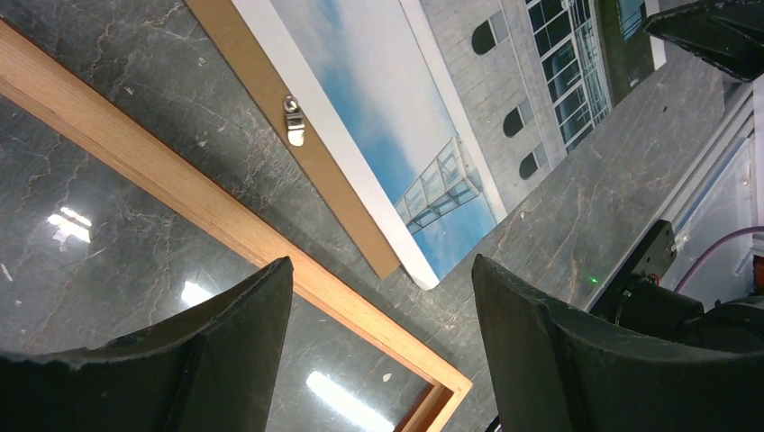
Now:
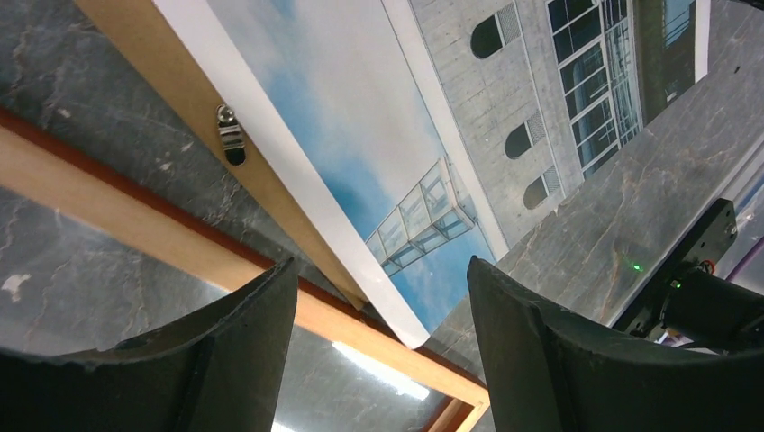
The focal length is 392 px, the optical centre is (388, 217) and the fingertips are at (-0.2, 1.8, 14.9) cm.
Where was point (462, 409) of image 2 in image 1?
[444, 394]
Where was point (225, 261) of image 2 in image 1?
[248, 231]
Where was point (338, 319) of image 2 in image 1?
[339, 292]
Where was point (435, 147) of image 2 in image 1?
[448, 127]
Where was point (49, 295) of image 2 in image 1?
[90, 249]
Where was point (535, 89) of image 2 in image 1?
[523, 79]
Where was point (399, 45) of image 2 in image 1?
[418, 45]
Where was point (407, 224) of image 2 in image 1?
[426, 192]
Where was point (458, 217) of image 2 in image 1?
[466, 186]
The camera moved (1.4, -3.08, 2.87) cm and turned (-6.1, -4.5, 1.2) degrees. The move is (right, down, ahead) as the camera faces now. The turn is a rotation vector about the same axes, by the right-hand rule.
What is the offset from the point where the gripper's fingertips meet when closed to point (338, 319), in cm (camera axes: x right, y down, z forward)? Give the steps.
Same point in image 1: (339, 292)
Lens distortion: small
With the camera's turn undone = (339, 292) rotated by (6.1, 4.5, -1.2) degrees = (372, 250)
Disparity in y = 250 - 319 = -69 px
Pixels from centre = 250 - 217 = 33 px
Depth = (focal length * move down - pixels from centre * move ahead) / disparity = (392 * (-3.08) - 33 * 2.87) / (-69) = (-1207.36 - 94.71) / (-69) = -1302.07 / (-69) = 18.9 cm
Right of the camera = (x - centre x) * depth / focal length = (338 - 388) * 18.9 / 392 = -2.4 cm
Down from the camera = (y - centre y) * depth / focal length = (319 - 217) * 18.9 / 392 = 4.9 cm
From the fingertips = (right, down, depth) - fingertips = (-2.4, 4.9, 18.9) - (-0.2, 1.8, 14.9) = (-2.2, 3.1, 4.0) cm
Between the fingers? no
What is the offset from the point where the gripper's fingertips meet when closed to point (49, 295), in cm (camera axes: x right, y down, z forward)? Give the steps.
Same point in image 1: (90, 249)
Lens distortion: small
With the camera's turn undone = (90, 249) rotated by (6.1, 4.5, -1.2) degrees = (137, 212)
Disparity in x = 137 - 49 = 88 px
Pixels from centre = 137 - 388 = -251 px
Depth = (focal length * move right - pixels from centre * move ahead) / disparity = (392 * 1.4 - (-251) * 2.87) / 88 = (548.8 - (-720.37)) / 88 = 1269.17 / 88 = 14.4 cm
Right of the camera ≈ -12.7 cm
Down from the camera ≈ 2.9 cm
From the fingertips = (right, down, depth) - fingertips = (-12.7, 2.9, 14.4) - (-0.2, 1.8, 14.9) = (-12.5, 1.1, -0.5) cm
Between the fingers? no
